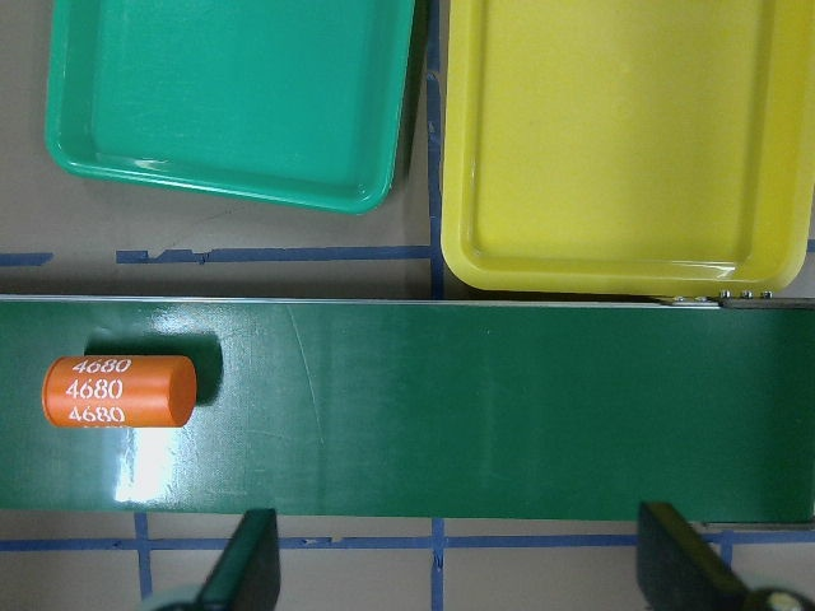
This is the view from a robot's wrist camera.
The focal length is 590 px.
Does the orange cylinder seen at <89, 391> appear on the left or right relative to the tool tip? Left.
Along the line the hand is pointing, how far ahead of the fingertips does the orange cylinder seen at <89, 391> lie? Approx. 8.2 in.
